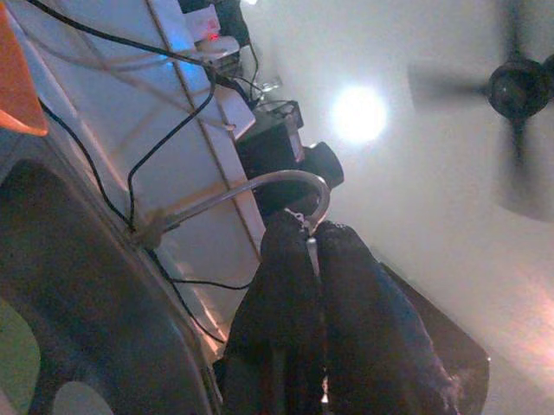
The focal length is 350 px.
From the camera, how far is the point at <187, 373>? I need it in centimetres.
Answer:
62.5cm
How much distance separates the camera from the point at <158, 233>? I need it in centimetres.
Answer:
57.4cm
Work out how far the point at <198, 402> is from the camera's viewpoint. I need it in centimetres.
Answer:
59.0cm
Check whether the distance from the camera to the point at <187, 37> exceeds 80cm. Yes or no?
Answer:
no
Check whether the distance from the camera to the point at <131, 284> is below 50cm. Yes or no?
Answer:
no
